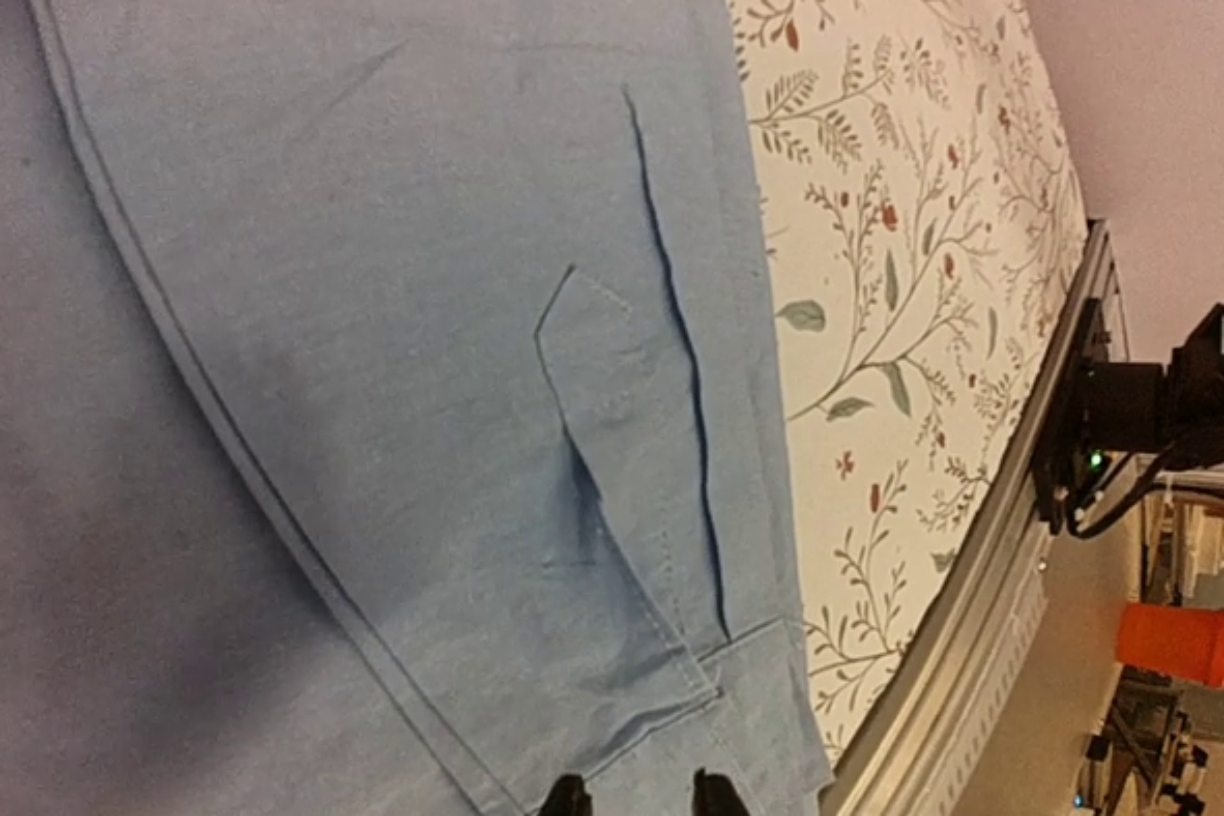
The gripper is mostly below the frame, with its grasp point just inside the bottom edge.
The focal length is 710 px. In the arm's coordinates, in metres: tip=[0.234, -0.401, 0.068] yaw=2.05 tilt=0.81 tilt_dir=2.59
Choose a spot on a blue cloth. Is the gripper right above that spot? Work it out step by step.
Blue cloth: pixel (425, 214)
Spot straight below the gripper: (450, 678)
Offset right in the picture ≈ -0.002 m
Offset up in the picture ≈ 0.096 m
Picture right, in the arm's axes = (cos(yaw), sin(yaw)) = (cos(2.05), sin(2.05)) = (-0.461, 0.887)
Picture up, in the arm's axes = (-sin(yaw), cos(yaw)) = (-0.887, -0.461)
Move = offset right × picture right + offset up × picture up = -0.002 × (-0.461, 0.887) + 0.096 × (-0.887, -0.461) = (-0.084, -0.046) m
Goal = tip + move = (0.234, -0.401) + (-0.084, -0.046) = (0.150, -0.447) m
Length of the move = √((-0.084)² + (-0.046)²) = 0.096 m
Lined up (within 0.02 m)? 0.096 ≥ 0.02, so no
